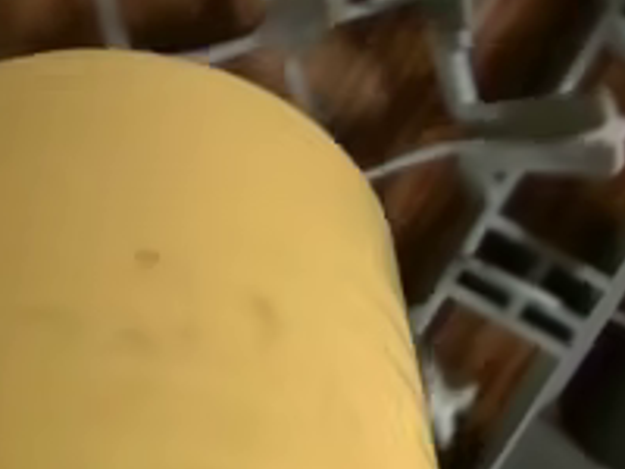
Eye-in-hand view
**What distance separates the yellow cup at (85, 433) from the surface at (289, 417)?**
The real-world distance between the yellow cup at (85, 433) and the surface at (289, 417) is approximately 1.6 centimetres.

**Which is nearest the camera out of the yellow cup at (85, 433) and the surface at (173, 82)?**
Between the yellow cup at (85, 433) and the surface at (173, 82), the one closer to the camera is the yellow cup at (85, 433).

**Tell me the distance between the surface at (210, 157) and the surface at (148, 273).**
The real-world distance between the surface at (210, 157) and the surface at (148, 273) is approximately 1.5 centimetres.

**What distance is the surface at (379, 404) from the camera at?**
The camera is separated from the surface at (379, 404) by 8.7 centimetres.

